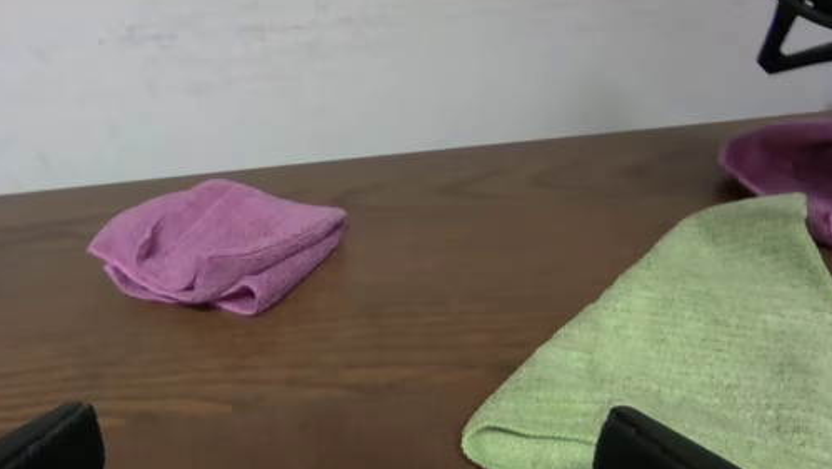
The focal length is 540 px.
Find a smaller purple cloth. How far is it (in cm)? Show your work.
Pixel: (169, 254)
Endpoints: (104, 227), (321, 260)
Size in the image = √((321 − 104)² + (260 − 227)²) = 219 px
Real size ≈ 18.0 cm
Distance from the camera = focal length × real size ÷ size in the image = 540 × 18.0 ÷ 219 = 44.4 cm
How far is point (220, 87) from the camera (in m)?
0.61
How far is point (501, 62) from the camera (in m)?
0.63
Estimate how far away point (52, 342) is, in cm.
38.4
